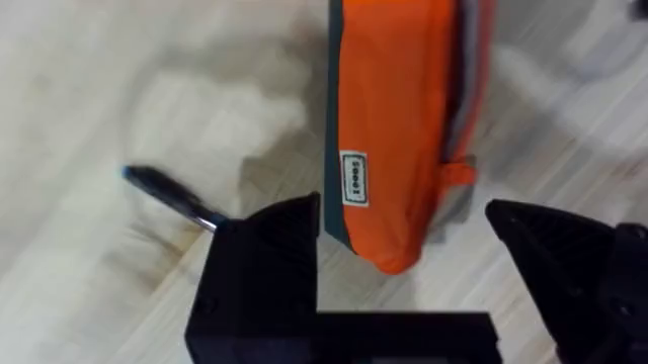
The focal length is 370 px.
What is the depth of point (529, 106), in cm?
29.8
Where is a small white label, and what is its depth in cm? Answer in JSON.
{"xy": [351, 158], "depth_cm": 24.3}
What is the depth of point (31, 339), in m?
0.29
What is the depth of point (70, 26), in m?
0.24
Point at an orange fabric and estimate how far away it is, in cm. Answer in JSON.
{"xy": [397, 38], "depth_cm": 19.8}
